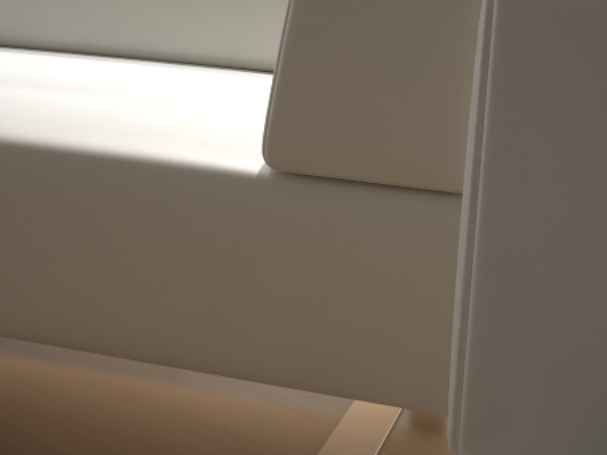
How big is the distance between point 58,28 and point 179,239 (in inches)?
30.2

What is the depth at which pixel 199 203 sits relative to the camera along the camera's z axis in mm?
1059

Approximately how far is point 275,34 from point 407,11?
68 centimetres

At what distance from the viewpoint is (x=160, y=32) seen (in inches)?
66.2

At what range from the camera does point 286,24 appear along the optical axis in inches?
39.9

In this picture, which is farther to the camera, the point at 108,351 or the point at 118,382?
the point at 118,382

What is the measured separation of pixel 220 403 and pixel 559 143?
1149 millimetres

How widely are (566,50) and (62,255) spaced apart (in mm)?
746

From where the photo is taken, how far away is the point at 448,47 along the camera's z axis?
97 centimetres

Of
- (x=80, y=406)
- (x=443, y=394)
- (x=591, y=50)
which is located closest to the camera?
(x=591, y=50)

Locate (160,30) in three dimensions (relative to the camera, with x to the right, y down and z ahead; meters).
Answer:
(-0.21, -0.28, 1.68)

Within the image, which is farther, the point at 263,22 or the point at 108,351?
the point at 263,22

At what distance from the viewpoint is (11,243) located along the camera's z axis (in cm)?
112

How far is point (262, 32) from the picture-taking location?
5.38ft

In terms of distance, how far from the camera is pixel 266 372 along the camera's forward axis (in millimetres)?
1078

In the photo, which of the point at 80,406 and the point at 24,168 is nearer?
the point at 24,168

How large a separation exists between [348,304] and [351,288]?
1 cm

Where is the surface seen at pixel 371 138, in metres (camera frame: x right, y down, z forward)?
(0.06, -0.07, 1.00)

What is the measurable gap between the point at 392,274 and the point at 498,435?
566 mm

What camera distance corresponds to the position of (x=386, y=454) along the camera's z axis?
1.44m

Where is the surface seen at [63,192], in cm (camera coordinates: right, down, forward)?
(-22, -3, 109)

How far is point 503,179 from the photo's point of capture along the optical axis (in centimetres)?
45

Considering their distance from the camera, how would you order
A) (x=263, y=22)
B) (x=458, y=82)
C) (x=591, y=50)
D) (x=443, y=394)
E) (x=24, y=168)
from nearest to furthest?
1. (x=591, y=50)
2. (x=458, y=82)
3. (x=443, y=394)
4. (x=24, y=168)
5. (x=263, y=22)
